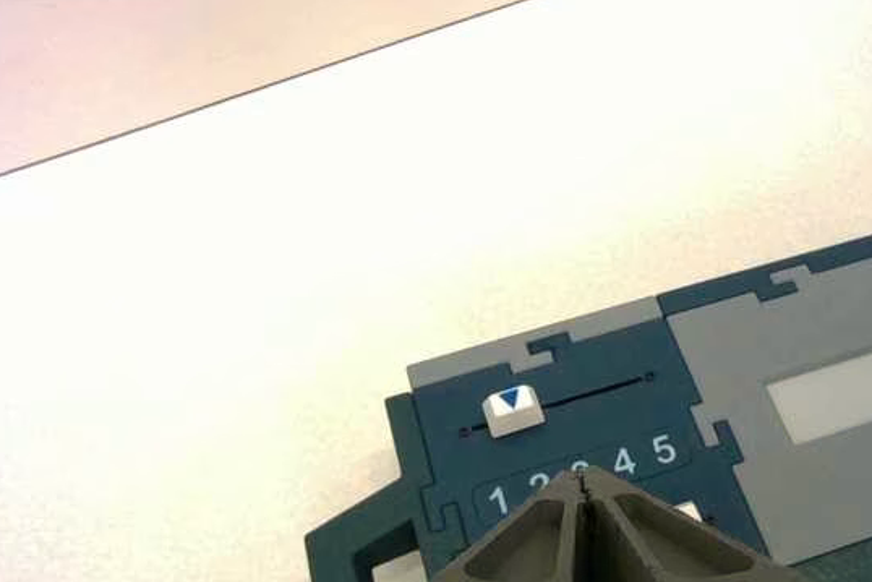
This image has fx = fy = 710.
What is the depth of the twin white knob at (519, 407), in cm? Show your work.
Physical size ~ 1.9 cm
Endpoints: (485, 419), (538, 401)
Apparent size = sqrt((538 - 485)**2 + (419 - 401)**2) = 56 px
Depth = focal length * physical size / apparent size = 710 * 1.9 / 56 = 24.1 cm
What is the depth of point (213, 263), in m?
0.386
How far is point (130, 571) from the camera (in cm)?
31.7
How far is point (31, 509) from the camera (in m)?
0.330
